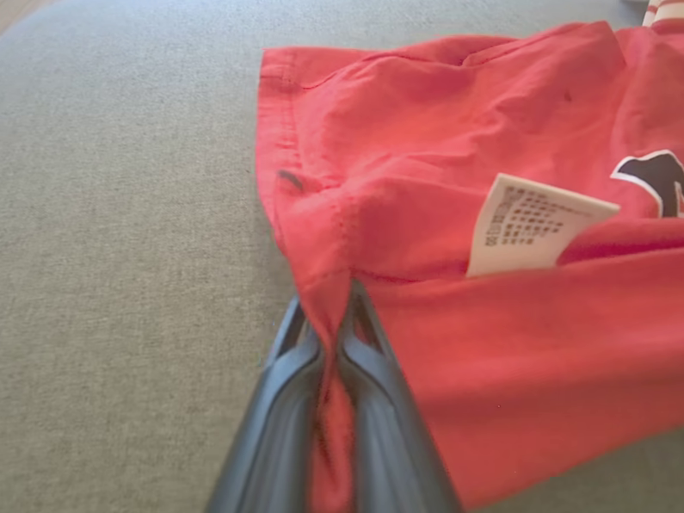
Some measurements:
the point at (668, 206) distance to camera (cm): 15.3
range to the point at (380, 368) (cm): 7.6
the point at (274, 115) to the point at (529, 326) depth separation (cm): 6.6
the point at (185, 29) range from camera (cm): 27.0
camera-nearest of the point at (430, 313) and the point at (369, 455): point at (369, 455)
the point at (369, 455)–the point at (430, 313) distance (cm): 6.5
